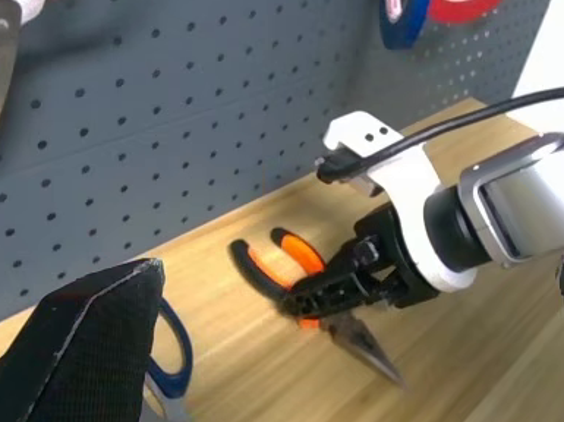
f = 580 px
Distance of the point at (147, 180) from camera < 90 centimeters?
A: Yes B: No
A
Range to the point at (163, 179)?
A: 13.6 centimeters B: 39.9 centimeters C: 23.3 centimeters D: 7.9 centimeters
B
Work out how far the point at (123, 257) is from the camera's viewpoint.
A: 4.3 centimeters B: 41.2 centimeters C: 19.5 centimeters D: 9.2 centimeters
B
